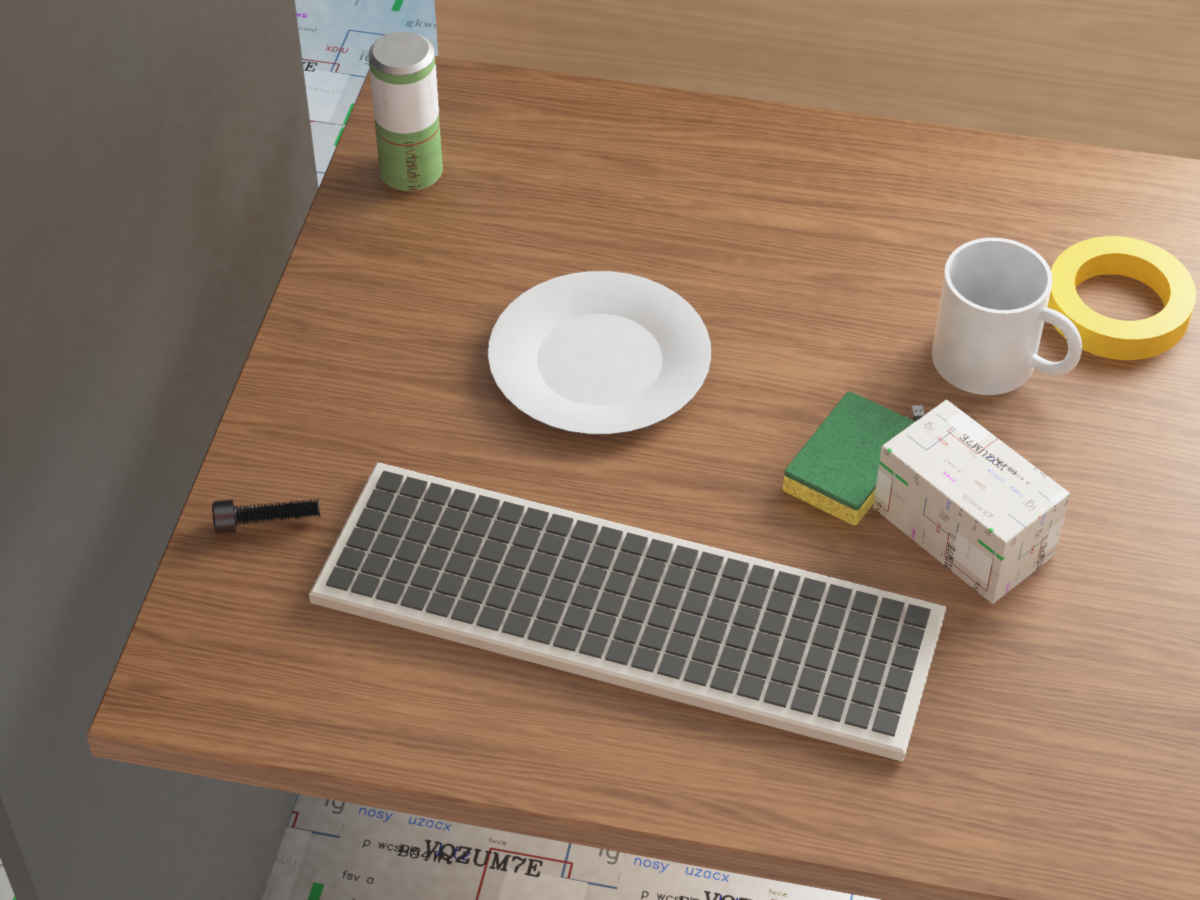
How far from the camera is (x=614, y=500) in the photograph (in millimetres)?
1696

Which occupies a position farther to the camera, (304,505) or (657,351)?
(657,351)

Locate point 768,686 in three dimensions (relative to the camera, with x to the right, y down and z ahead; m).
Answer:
(0.116, 0.162, 1.566)

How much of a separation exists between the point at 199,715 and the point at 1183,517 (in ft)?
2.391

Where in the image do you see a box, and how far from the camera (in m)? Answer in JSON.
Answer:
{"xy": [970, 500], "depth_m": 1.604}

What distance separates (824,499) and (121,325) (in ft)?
1.790

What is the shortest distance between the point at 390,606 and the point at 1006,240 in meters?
0.550

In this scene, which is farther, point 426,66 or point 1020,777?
point 426,66

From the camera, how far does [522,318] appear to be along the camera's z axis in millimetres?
1803

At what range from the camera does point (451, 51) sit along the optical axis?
7.584 ft

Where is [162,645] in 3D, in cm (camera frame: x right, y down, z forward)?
(-30.9, 13.8, 161.0)

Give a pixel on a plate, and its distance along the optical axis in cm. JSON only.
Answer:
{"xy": [599, 352], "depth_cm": 178.9}

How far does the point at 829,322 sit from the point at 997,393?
147 millimetres

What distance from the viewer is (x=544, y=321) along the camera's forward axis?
180.6 cm

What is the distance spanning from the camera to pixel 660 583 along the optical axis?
5.342ft

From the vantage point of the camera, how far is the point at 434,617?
1.609 metres

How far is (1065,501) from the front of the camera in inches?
63.44

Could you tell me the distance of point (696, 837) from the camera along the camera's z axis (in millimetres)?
1508

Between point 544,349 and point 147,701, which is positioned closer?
point 147,701
